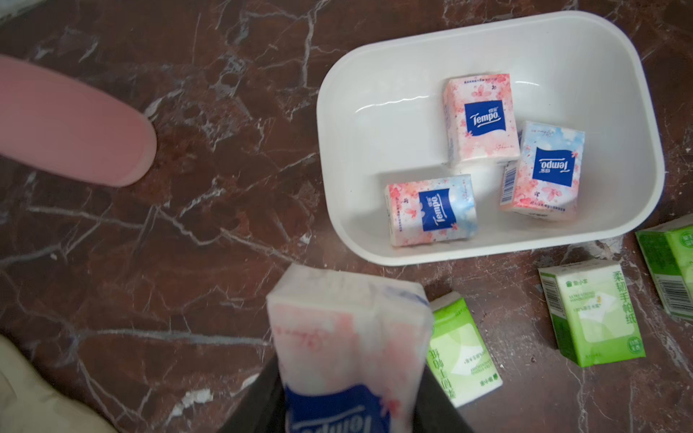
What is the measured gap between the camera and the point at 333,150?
20.1 cm

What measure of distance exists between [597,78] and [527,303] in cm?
19.1

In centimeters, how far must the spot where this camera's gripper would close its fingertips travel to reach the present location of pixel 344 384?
3.1

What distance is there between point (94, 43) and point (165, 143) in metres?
0.150

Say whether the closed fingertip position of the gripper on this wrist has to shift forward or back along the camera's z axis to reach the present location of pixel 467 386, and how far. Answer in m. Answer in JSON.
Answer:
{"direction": "forward", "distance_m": 0.107}

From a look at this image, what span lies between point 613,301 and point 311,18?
382 millimetres

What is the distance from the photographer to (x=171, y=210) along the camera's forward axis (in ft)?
0.857

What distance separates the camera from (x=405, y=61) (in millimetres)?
197

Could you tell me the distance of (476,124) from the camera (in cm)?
21.6

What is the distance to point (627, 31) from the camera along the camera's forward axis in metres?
0.248

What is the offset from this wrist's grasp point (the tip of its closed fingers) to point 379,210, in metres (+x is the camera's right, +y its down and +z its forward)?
(0.034, -0.054, 0.148)

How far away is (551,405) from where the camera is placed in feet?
0.729

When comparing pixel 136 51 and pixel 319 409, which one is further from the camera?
pixel 136 51

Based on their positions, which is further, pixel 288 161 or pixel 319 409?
pixel 288 161

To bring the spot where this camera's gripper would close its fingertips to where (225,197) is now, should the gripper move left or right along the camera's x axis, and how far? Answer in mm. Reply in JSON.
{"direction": "left", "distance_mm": 128}

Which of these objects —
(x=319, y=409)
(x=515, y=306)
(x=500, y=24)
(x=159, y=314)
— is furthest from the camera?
(x=159, y=314)

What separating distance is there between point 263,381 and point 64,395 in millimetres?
346

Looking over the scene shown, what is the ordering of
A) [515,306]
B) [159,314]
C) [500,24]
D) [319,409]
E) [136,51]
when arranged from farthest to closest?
[136,51] → [159,314] → [515,306] → [500,24] → [319,409]

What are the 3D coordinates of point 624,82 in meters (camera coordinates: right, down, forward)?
(0.214, -0.095, 0.185)

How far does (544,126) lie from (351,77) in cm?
17.4

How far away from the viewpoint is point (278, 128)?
0.261 m

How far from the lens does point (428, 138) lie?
246 millimetres

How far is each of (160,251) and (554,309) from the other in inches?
15.30

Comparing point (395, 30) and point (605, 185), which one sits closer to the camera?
point (605, 185)

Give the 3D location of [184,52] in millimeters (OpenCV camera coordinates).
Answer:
(-183, -173, 276)

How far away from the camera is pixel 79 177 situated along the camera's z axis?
0.227 metres

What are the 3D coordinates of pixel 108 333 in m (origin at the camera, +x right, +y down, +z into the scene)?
(-0.248, 0.117, 0.254)
